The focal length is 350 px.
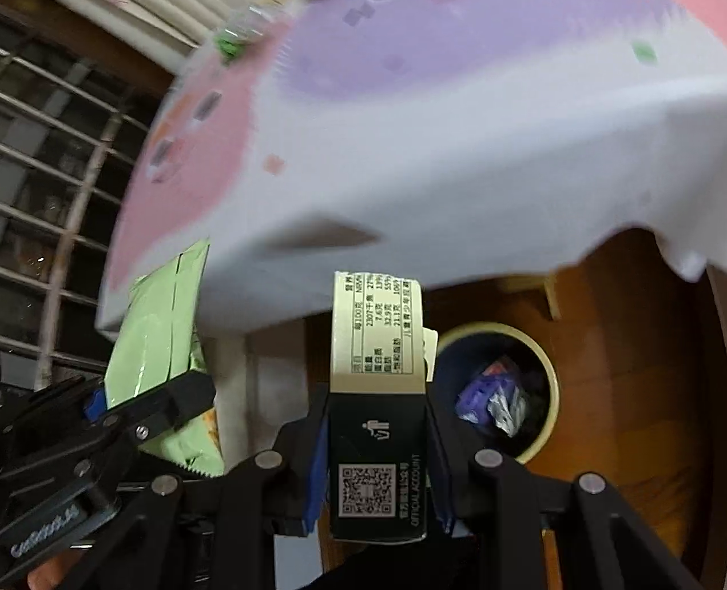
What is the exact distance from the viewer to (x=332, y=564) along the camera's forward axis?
2.438 ft

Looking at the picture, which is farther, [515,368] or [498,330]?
[515,368]

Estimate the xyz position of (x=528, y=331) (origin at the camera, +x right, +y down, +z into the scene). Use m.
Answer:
(0.360, 0.079, 0.701)

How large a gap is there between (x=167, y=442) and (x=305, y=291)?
0.162m

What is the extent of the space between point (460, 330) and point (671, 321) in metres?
0.494

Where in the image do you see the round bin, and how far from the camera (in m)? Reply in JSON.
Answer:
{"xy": [541, 365], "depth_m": 0.461}

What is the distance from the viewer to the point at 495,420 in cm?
59.2

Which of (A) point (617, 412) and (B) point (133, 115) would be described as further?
(B) point (133, 115)

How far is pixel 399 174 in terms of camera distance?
158 millimetres

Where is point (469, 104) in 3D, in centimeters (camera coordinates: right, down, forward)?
(5.0, -9.1, 14.4)

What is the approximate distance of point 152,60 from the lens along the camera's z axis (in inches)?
24.71

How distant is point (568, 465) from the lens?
0.574 m

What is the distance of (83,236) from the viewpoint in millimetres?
528

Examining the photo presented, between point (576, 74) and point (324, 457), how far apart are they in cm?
18.7

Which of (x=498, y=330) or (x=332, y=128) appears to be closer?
(x=332, y=128)

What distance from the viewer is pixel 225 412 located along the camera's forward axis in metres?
0.671

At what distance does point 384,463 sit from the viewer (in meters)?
0.098

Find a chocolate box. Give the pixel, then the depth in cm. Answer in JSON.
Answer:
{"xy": [377, 421], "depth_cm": 10.4}

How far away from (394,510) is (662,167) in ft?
0.663
